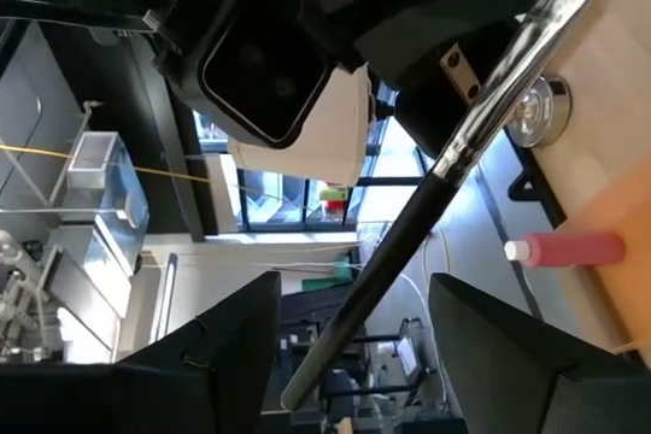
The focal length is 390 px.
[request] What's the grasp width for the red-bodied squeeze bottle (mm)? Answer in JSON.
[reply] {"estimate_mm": 44}
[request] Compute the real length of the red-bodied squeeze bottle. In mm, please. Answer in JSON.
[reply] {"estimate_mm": 167}
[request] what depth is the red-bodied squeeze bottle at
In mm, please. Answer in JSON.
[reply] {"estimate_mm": 537}
